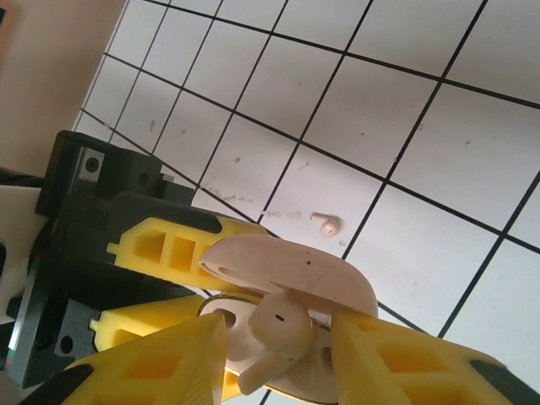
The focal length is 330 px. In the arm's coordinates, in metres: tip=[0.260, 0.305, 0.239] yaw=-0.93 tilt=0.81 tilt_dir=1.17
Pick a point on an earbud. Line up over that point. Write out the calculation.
Earbud: pixel (280, 322)
Spot straight below the gripper: (277, 329)
Offset right in the picture ≈ 0.003 m
Offset up in the picture ≈ 0.003 m
Picture right, in the arm's axes = (cos(yaw), sin(yaw)) = (cos(-0.93), sin(-0.93)) = (0.598, -0.802)
Picture up, in the arm's axes = (-sin(yaw), cos(yaw)) = (0.802, 0.598)
Move = offset right · picture right + offset up · picture up = 0.003 · (0.598, -0.802) + 0.003 · (0.802, 0.598) = (0.004, -0.001) m
New position = tip + move = (0.260, 0.305) + (0.004, -0.001) = (0.264, 0.304) m
Distance to move = √(0.004² + (-0.001)²) = 0.004 m
Lined up to begin with (within 0.02 m)? 0.004 < 0.02, so yes
